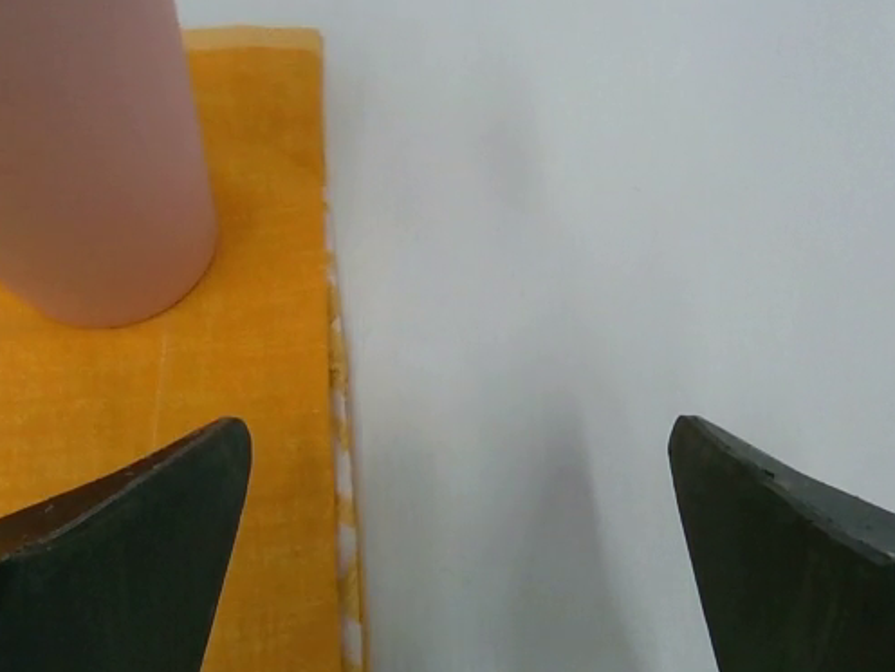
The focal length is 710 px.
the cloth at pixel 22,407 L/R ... left
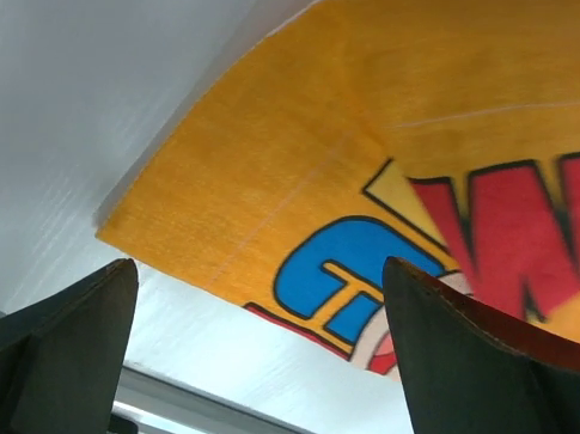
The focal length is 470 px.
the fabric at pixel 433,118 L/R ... right
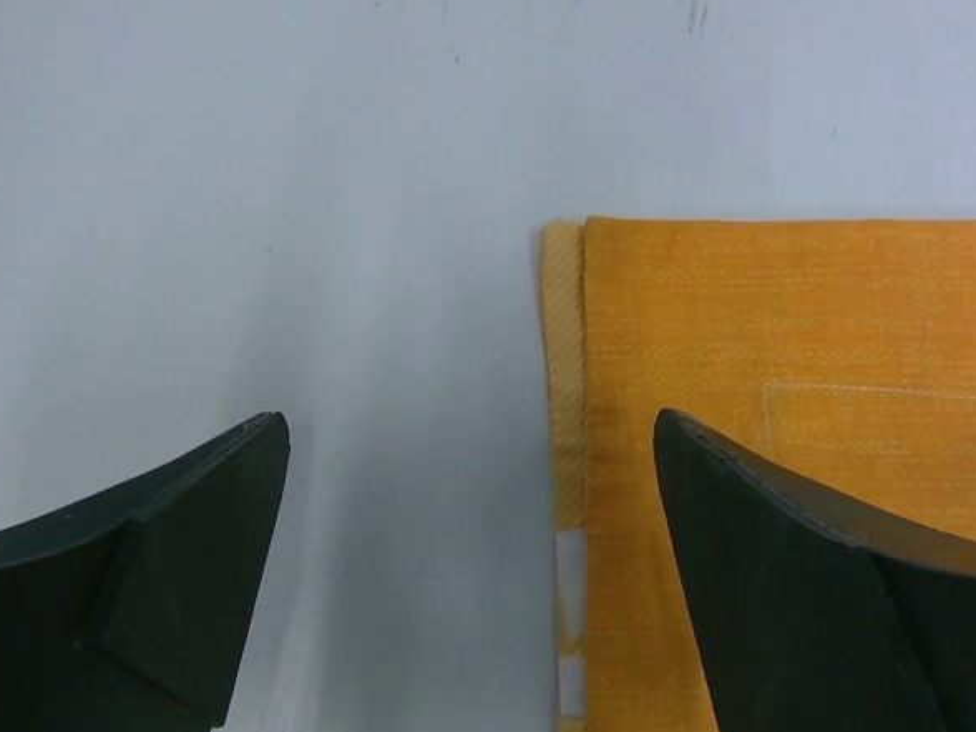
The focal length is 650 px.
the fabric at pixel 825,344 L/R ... right
